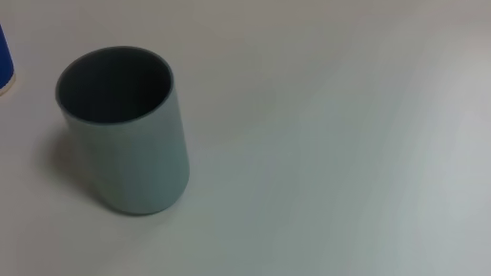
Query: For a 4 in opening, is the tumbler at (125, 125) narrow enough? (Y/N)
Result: Y
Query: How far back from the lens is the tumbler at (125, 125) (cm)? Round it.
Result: 31 cm
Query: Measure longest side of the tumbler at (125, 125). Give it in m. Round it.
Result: 0.11 m
